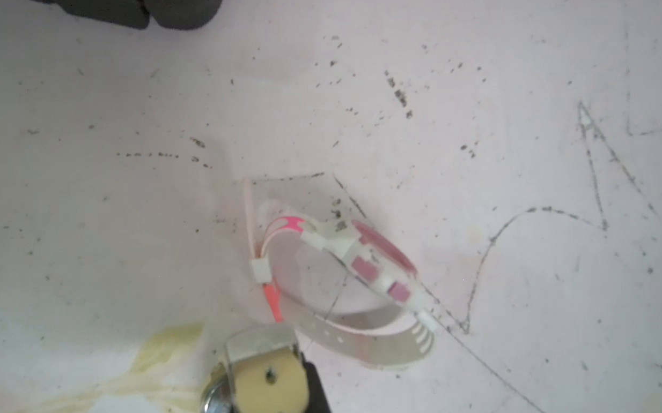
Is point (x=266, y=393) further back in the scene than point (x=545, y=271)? no
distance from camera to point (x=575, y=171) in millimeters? about 165 mm
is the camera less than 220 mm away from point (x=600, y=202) yes
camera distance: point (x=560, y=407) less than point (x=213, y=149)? no
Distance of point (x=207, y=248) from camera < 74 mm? no
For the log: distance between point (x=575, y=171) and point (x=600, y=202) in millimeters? about 16 mm
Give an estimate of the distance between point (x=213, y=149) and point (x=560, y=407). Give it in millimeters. about 167 mm
